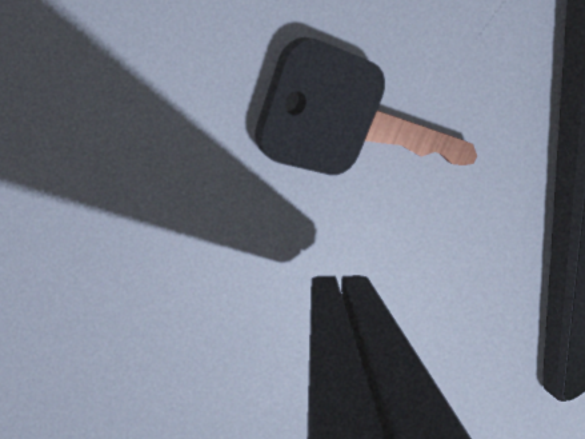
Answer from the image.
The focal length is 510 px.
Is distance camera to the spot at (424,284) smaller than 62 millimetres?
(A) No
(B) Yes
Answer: (A) No
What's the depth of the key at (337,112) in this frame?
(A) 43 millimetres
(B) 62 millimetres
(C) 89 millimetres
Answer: (C) 89 millimetres
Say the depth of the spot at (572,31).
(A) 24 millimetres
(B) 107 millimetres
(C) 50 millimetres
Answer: (B) 107 millimetres
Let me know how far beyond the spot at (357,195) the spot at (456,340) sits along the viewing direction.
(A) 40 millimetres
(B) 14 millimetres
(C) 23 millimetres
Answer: (A) 40 millimetres
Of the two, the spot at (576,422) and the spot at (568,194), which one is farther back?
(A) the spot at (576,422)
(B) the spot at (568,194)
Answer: (A) the spot at (576,422)
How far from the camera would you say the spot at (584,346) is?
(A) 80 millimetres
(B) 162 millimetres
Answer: (B) 162 millimetres
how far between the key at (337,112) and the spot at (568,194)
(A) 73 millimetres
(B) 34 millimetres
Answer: (A) 73 millimetres
